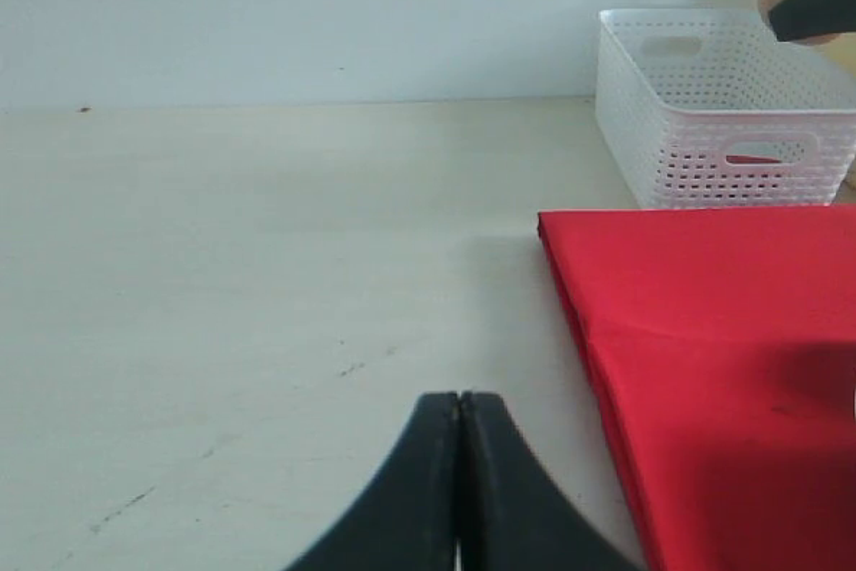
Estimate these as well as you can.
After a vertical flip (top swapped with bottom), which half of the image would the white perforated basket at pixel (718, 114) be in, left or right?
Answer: Right.
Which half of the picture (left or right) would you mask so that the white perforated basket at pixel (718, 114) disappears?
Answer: Right.
